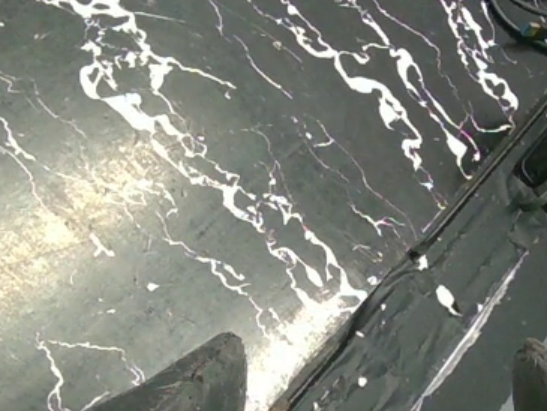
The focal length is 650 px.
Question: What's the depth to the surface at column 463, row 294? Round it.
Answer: About 18 inches

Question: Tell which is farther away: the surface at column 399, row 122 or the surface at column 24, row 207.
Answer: The surface at column 399, row 122

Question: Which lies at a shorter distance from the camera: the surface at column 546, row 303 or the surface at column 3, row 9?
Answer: The surface at column 3, row 9

